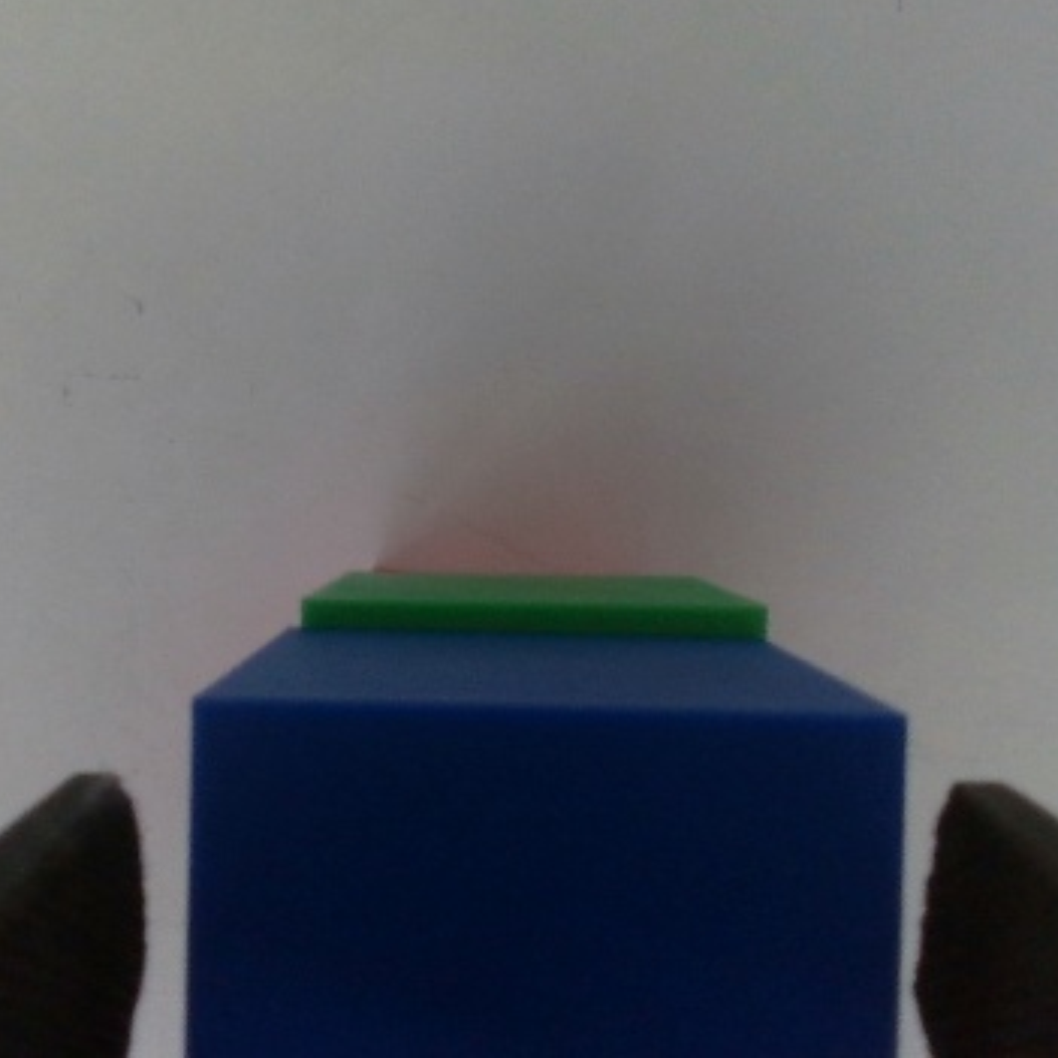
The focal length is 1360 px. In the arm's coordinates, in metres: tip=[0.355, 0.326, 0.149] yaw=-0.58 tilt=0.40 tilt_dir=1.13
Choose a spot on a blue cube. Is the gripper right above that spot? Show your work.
Blue cube: pixel (547, 848)
Spot straight below the gripper: (534, 876)
Error right in the picture ≈ 0.002 m
Error up in the picture ≈ 0.002 m
Picture right, in the arm's axes = (cos(yaw), sin(yaw)) = (cos(-0.58), sin(-0.58)) = (0.836, -0.548)
Picture up, in the arm's axes = (-sin(yaw), cos(yaw)) = (0.548, 0.836)
Move = error right · picture right + error up · picture up = 0.002 · (0.836, -0.548) + 0.002 · (0.548, 0.836) = (0.003, 0.001) m
New position = tip + move = (0.355, 0.326) + (0.003, 0.001) = (0.358, 0.327) m
Distance to move = √(0.003² + 0.001²) = 0.003 m
Lined up (within 0.02 m)? 0.003 < 0.02, so yes
